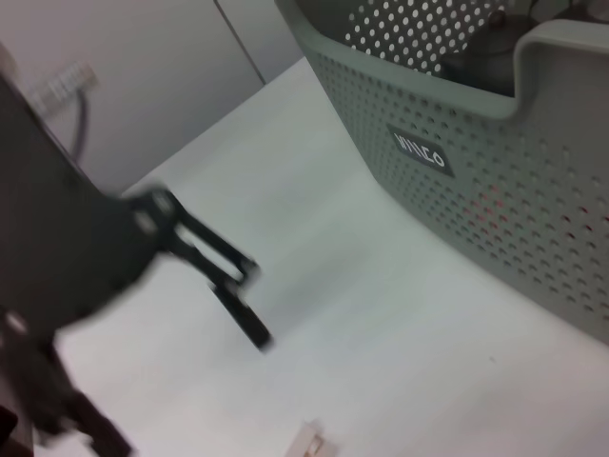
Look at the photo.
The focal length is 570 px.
Input: Check whether the distance from the camera to the spot at pixel (x=586, y=184) exceeds 10 cm. (yes/no)
Output: Yes.
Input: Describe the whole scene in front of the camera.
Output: A grey-green plastic basket with a dark teapot-like object inside sits on a white surface at the upper right. Blurry dark gripper parts fill the left side of the view. A small pale object lies near the bottom edge.
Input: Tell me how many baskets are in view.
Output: One
Input: Give me the depth of the spot at pixel (x=344, y=190). A rough figure will do.
Output: Looks like 50 cm.
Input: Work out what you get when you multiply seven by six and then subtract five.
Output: Thirty-seven
Input: From the small black label located at (x=420, y=149), how far is the spot at pixel (x=431, y=422)? A rough figure will do.
Output: Close to 15 cm.
Input: Along the viewing direction, how far away is the small black label located at (x=420, y=149)? A rough figure will do.
Output: Roughly 31 cm.
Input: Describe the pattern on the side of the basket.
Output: The side of the basket is covered with rows of small holes.
